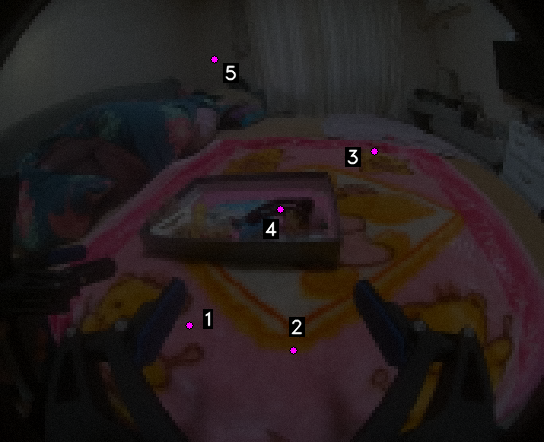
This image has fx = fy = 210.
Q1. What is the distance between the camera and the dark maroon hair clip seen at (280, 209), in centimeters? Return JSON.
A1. {"answer_cm": 30.3}

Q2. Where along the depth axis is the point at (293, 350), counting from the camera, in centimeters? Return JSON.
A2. {"answer_cm": 16.1}

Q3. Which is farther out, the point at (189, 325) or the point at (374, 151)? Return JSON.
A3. {"answer": "point at (374, 151)"}

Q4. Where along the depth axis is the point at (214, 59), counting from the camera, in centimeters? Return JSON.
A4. {"answer_cm": 219.6}

